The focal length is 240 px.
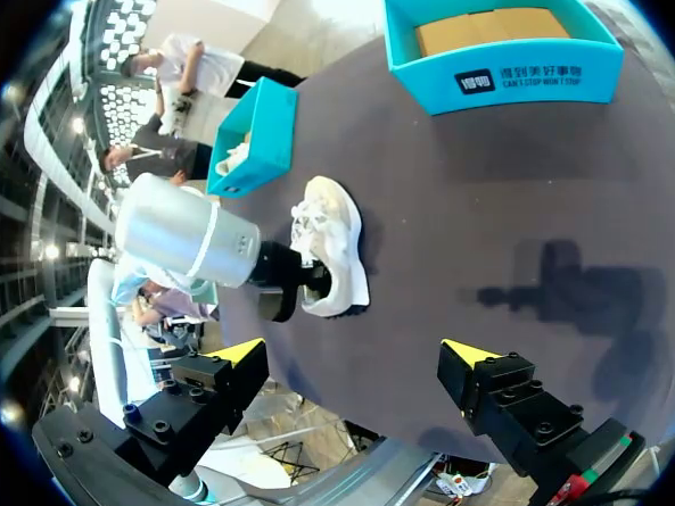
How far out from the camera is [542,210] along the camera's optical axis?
244mm

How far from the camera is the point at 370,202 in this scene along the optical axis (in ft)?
1.491

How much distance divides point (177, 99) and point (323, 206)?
9.995 m

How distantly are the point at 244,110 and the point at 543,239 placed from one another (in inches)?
37.07

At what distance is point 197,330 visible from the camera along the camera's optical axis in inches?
160.30

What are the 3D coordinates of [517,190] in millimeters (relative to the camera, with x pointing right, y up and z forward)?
(262, 94, 270)

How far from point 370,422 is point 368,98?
735mm

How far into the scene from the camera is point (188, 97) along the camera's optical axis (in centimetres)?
641.9

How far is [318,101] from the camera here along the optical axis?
58.1cm

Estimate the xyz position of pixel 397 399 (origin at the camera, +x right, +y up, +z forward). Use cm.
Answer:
(11.4, -28.8, 39.5)

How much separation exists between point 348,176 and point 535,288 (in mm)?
412

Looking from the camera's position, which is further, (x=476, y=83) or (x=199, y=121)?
(x=199, y=121)

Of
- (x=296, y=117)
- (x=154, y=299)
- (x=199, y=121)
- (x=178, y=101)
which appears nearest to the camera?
(x=296, y=117)

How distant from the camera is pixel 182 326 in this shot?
3.959m

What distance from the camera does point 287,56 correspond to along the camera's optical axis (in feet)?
7.611

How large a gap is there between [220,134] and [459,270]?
3.179 ft

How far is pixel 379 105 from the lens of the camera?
442mm

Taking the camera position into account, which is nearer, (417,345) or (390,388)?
(417,345)

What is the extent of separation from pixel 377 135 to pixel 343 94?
19.2cm

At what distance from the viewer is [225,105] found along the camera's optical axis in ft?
12.210

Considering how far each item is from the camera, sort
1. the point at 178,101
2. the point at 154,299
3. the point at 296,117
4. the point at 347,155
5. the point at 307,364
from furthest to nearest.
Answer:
the point at 178,101 → the point at 154,299 → the point at 296,117 → the point at 307,364 → the point at 347,155

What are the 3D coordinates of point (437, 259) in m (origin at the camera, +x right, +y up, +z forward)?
(0.160, -0.011, 0.361)

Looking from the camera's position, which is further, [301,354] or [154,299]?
[154,299]
